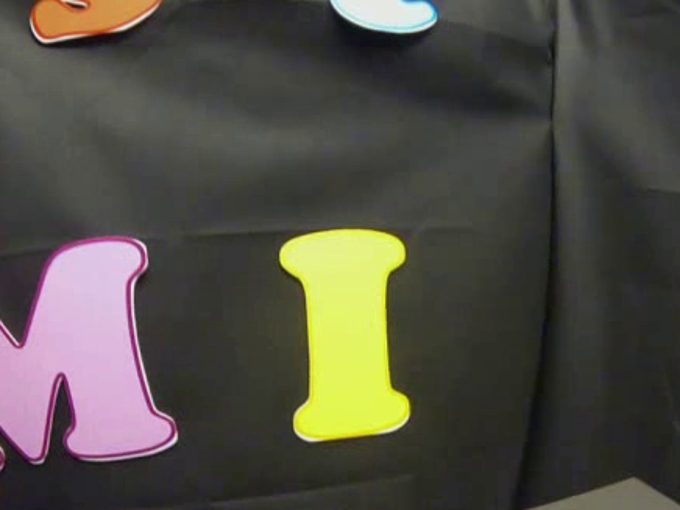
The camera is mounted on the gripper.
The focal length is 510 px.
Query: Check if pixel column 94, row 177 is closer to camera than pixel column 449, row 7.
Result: yes
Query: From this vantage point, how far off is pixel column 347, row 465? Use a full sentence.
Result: The range from the camera to pixel column 347, row 465 is 68.3cm.
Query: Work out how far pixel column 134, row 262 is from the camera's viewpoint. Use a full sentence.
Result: Measured from the camera, pixel column 134, row 262 is 59.0cm away.
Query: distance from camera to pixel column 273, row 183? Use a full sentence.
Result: Measured from the camera, pixel column 273, row 183 is 67.0cm away.
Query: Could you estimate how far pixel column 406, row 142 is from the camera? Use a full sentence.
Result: Pixel column 406, row 142 has a depth from the camera of 73.7cm.
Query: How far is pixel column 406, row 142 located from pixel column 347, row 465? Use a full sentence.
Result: The distance from pixel column 406, row 142 to pixel column 347, row 465 is 55.1cm.
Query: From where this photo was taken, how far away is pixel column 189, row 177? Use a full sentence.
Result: In this image, the depth of pixel column 189, row 177 is roughly 63.3cm.
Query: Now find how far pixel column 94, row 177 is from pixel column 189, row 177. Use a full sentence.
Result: A string stretched from pixel column 189, row 177 to pixel column 94, row 177 would measure 12.2cm.
